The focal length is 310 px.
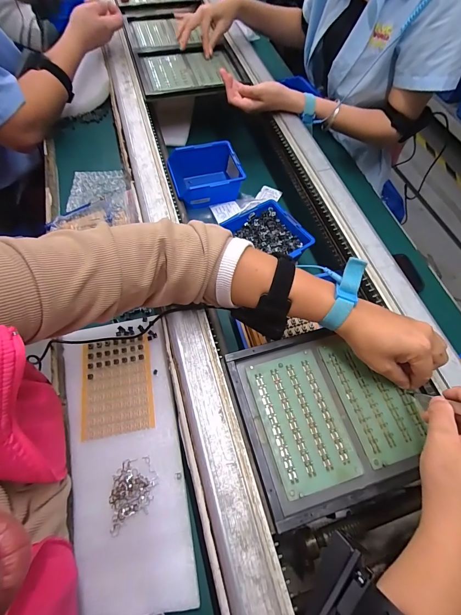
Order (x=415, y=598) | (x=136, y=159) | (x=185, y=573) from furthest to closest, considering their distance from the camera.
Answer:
(x=136, y=159), (x=185, y=573), (x=415, y=598)

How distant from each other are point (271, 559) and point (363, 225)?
43.7 centimetres

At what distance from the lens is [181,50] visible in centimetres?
73.6

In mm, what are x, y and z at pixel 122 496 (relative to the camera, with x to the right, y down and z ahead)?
(-118, 206, 338)

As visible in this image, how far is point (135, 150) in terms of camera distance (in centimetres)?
53.7

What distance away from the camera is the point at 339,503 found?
0.298m

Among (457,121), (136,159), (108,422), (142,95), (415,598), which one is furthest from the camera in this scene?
(457,121)

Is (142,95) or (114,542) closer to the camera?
(114,542)

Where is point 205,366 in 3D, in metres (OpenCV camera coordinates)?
(-0.028, 0.067, 0.352)

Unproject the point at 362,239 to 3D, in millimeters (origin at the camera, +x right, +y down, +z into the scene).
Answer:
(196, -102, 461)

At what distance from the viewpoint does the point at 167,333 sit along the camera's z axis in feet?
1.240

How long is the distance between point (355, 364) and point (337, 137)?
0.644m

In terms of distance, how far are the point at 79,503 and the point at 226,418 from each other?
0.186 m

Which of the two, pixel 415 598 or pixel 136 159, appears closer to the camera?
pixel 415 598

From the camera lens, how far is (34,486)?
0.886ft

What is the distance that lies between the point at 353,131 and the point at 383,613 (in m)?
0.734

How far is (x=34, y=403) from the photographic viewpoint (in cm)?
27.0

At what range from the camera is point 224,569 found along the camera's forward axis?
0.269 m

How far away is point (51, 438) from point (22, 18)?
1988mm

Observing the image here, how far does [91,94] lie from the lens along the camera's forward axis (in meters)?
0.686

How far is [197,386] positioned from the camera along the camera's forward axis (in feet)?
1.114

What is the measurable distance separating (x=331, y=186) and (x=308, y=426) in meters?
0.384

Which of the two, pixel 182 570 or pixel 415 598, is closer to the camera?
pixel 415 598
